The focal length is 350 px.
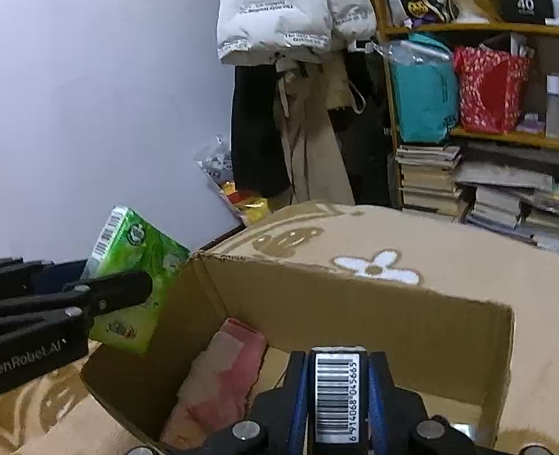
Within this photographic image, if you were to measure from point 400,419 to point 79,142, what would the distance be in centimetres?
122.0

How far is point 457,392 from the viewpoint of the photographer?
21.1cm

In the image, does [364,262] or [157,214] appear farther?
[157,214]

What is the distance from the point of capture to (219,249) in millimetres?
594

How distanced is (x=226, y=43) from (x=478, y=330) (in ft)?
2.874

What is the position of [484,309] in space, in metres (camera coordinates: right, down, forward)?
(0.110, 0.043, 0.163)

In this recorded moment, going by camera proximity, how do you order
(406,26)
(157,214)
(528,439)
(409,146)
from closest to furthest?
(528,439)
(406,26)
(409,146)
(157,214)

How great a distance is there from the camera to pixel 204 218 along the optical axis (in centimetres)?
137.2

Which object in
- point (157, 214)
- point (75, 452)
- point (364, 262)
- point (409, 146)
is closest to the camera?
point (75, 452)

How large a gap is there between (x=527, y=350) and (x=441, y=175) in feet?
2.798

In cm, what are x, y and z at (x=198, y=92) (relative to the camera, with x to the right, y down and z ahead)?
(-31.2, -50.0, 122.5)

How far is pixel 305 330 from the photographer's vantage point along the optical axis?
0.882 feet

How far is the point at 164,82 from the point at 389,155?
2.729 feet

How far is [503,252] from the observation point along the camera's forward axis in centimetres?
38.2

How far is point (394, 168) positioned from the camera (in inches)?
44.49

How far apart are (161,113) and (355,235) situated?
955mm

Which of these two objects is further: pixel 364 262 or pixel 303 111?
pixel 303 111

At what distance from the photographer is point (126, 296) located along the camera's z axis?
0.172 meters

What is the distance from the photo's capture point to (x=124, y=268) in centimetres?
18.3

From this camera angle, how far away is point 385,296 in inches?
7.95

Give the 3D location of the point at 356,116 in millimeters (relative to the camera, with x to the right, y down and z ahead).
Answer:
(255, -389, 1167)

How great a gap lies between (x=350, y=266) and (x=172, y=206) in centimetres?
99.7

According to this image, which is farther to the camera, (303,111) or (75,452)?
(303,111)
